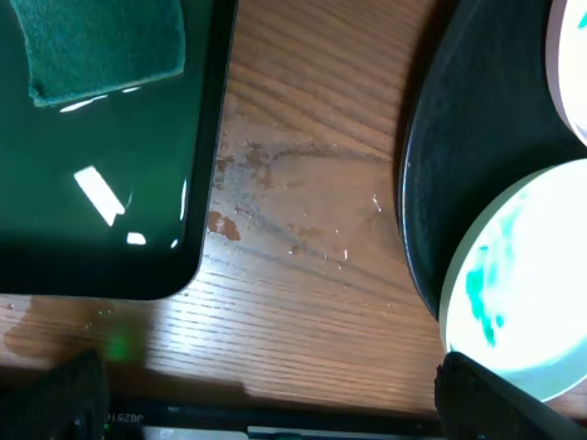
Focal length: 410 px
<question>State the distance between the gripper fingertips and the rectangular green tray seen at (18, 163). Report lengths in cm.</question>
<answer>17.6 centimetres.</answer>
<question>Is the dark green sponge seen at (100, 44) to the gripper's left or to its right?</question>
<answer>Left.</answer>
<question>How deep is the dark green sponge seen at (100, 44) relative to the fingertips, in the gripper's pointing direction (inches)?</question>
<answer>4.3 inches.</answer>
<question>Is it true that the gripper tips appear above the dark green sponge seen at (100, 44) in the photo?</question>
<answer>No.</answer>
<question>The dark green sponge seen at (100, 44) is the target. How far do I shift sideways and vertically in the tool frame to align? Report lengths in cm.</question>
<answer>6.9 centimetres left, 6.6 centimetres up.</answer>
